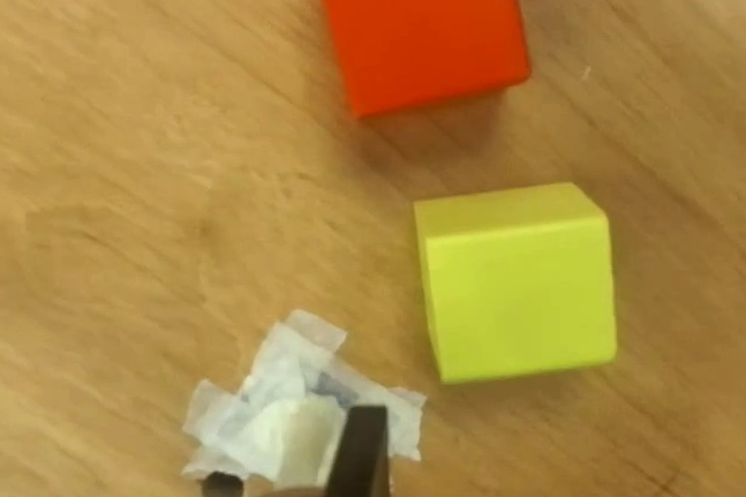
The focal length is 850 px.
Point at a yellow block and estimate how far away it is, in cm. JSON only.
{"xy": [521, 294], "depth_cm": 15.5}
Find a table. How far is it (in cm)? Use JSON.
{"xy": [51, 258], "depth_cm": 17.3}
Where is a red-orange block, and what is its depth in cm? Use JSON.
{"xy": [421, 14], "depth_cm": 14.2}
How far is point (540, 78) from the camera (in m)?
0.175
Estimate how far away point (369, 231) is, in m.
0.178
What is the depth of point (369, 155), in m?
0.175
